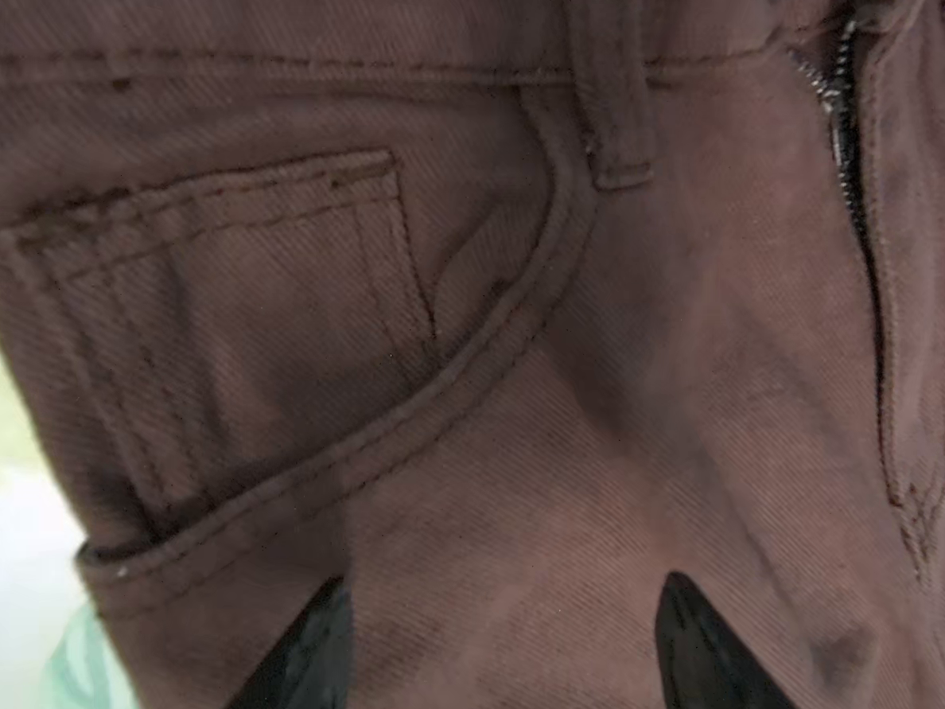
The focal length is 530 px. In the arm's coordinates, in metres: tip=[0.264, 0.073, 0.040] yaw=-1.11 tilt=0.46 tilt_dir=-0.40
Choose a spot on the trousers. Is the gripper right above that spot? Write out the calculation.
Trousers: pixel (610, 184)
Where the gripper would land: (471, 538)
Offset right in the image ~ 0.034 m
Offset up in the image ~ 0.066 m
Image right, in the arm's axes = (cos(yaw), sin(yaw)) = (cos(-1.11), sin(-1.11)) = (0.445, -0.896)
Image up, in the arm's axes = (-sin(yaw), cos(yaw)) = (0.896, 0.445)
Move = offset right * image right + offset up * image up = 0.034 * (0.445, -0.896) + 0.066 * (0.896, 0.445) = (0.074, -0.001) m
Target = tip + move = (0.264, 0.073) + (0.074, -0.001) = (0.338, 0.072) m
Distance to move = sqrt(0.074**2 + (-0.001)**2) = 0.074 m
Lined up (within 0.02 m)? 0.074 >= 0.02, so no
